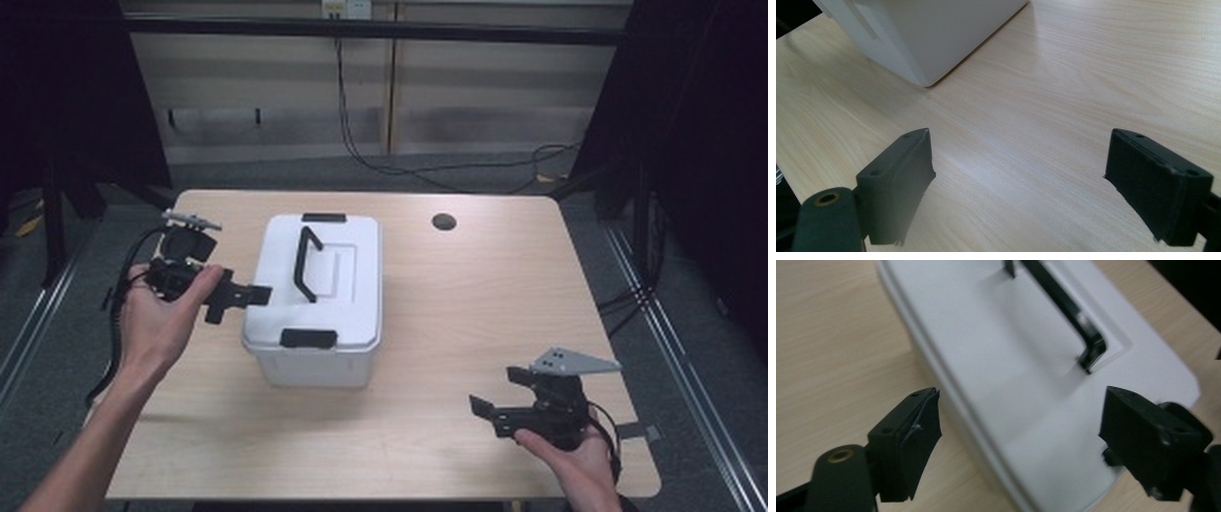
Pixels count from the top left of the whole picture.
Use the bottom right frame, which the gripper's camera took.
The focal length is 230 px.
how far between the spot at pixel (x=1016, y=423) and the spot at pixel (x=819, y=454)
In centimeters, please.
21.1 centimeters

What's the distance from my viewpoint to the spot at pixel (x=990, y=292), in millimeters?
177 millimeters

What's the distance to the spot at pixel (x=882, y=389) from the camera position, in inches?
10.4 inches

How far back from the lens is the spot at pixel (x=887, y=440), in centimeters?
6.3 centimeters

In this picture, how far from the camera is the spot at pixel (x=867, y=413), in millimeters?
250 millimeters

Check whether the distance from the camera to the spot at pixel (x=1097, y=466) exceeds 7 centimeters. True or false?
True

